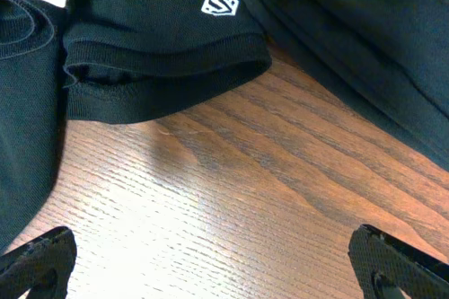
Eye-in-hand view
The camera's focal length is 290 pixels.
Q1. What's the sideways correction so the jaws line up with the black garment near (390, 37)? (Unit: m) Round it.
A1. Measured left/right from the fingertips, the black garment near (390, 37) sits 0.10 metres right.

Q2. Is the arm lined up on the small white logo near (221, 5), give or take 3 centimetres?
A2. no

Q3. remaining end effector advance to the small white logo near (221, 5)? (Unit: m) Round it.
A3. Depth-wise, along the approach, the small white logo near (221, 5) lies in front of the fingers by 0.09 metres.

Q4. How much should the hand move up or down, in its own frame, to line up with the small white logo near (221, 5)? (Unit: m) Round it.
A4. The up/down offset of the small white logo near (221, 5) from the tool axis, in gripper coordinates, is 0.07 metres up.

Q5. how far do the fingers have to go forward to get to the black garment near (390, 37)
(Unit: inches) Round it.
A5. In the pointing direction, the distance still to close between the jaws and the black garment near (390, 37) is 4 inches.

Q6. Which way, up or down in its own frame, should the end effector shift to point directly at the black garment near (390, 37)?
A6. To aim directly at the black garment near (390, 37), the end effector must shift, in its own frame, up.

